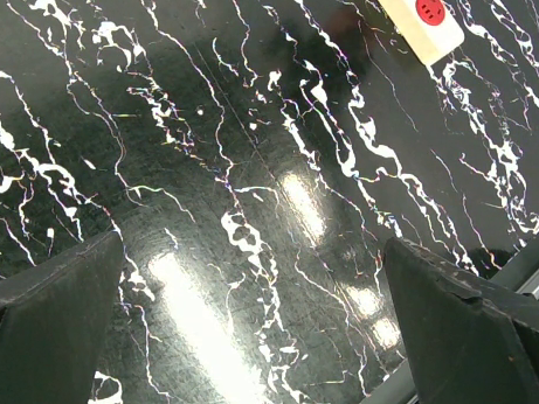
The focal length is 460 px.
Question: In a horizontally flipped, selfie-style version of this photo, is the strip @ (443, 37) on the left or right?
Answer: left

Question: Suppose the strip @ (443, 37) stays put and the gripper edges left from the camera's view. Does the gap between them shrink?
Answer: no

